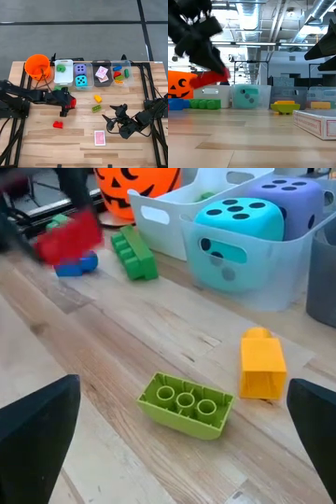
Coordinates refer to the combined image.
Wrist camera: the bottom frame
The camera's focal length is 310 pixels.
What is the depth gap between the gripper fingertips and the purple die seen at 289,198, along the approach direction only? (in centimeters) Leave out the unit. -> 28.2
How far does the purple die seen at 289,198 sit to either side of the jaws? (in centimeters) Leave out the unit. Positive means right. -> 13.8
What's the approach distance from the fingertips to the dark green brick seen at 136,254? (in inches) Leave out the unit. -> 12.4
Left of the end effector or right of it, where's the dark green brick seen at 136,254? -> left
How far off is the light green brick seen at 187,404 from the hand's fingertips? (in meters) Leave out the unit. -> 0.120
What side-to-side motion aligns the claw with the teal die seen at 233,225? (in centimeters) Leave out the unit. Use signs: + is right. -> 6.4
